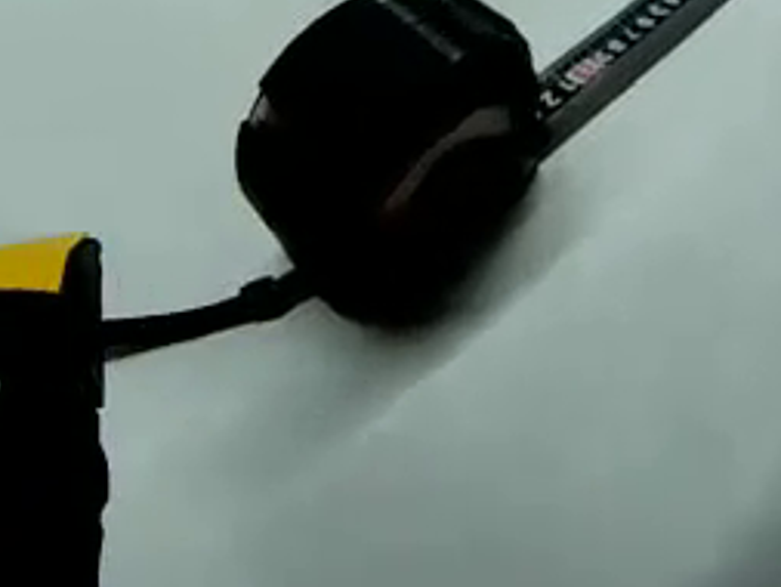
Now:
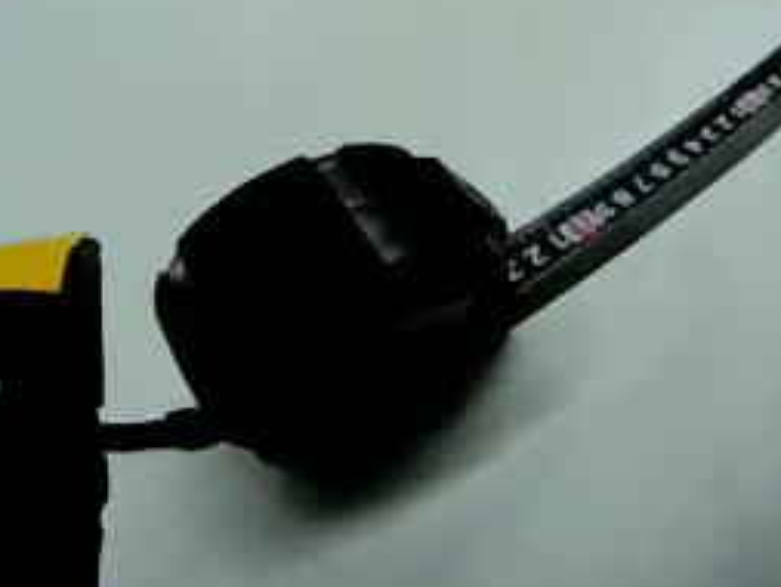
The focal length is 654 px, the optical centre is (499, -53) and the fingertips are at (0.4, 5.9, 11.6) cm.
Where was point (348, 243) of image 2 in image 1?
[415, 51]
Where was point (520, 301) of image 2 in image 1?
[545, 132]
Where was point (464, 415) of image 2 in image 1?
[507, 244]
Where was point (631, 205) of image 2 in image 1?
[624, 51]
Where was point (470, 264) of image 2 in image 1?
[512, 72]
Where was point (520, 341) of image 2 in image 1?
[546, 174]
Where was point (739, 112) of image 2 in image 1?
out of view
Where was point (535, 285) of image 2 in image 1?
[554, 121]
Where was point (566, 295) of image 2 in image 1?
[580, 132]
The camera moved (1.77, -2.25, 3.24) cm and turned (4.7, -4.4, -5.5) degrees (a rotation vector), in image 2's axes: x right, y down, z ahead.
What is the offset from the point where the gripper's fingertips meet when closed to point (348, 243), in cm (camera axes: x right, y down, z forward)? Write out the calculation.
Match in image 1: (415, 51)
Lens distortion: too large to triangulate
Depth ≈ 11.2 cm
Right of the camera ≈ -2.8 cm
Down from the camera ≈ 5.6 cm
Offset = (right, down, depth) - fingertips = (-2.8, 5.6, 11.2) - (0.4, 5.9, 11.6) = (-3.2, -0.3, -0.4) cm
Between the fingers? maybe
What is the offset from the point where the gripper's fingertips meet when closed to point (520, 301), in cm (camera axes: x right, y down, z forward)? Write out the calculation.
Match in image 1: (545, 132)
Lens distortion: too large to triangulate
Depth ≈ 18.1 cm
Right of the camera ≈ 0.6 cm
Down from the camera ≈ 10.9 cm
Offset = (right, down, depth) - fingertips = (0.6, 10.9, 18.1) - (0.4, 5.9, 11.6) = (0.2, 5.0, 6.5) cm
Between the fingers? no
